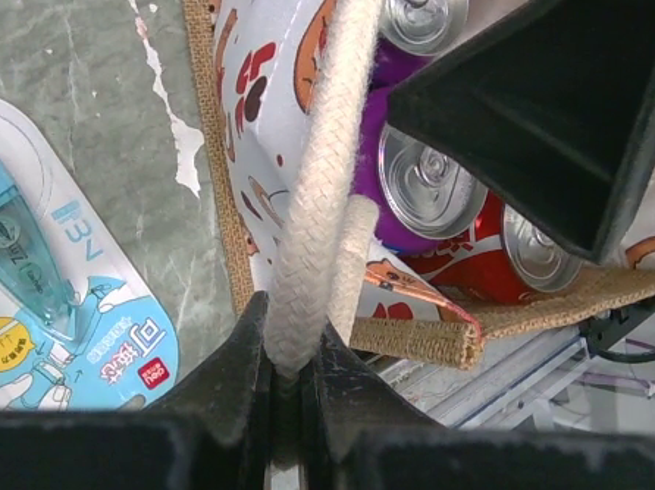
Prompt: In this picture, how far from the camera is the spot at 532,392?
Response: 42.1cm

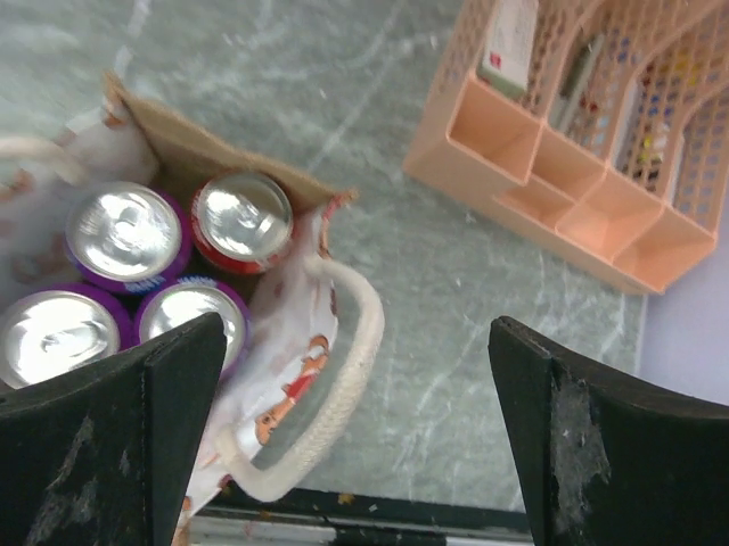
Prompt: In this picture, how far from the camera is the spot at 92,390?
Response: 8.4cm

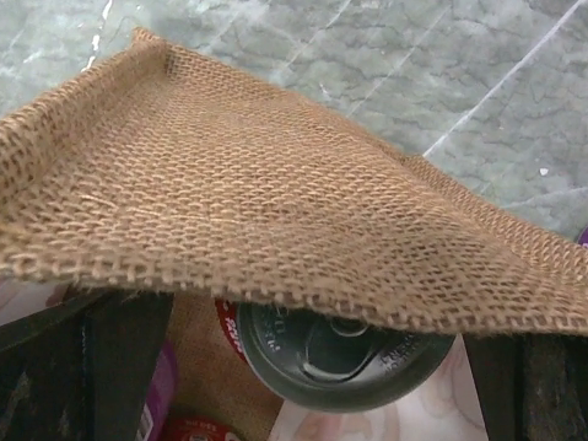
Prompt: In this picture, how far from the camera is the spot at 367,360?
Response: 11.6cm

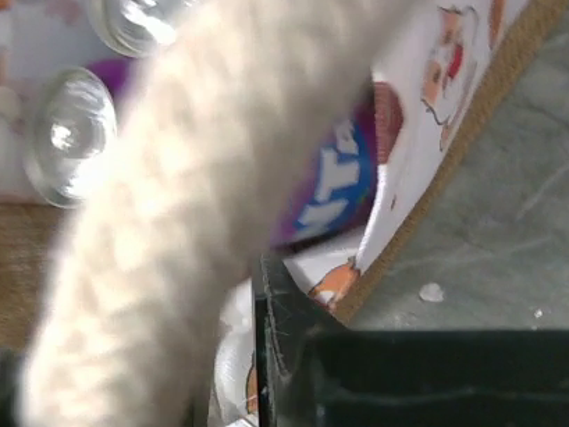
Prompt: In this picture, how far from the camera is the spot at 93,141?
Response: 19.4cm

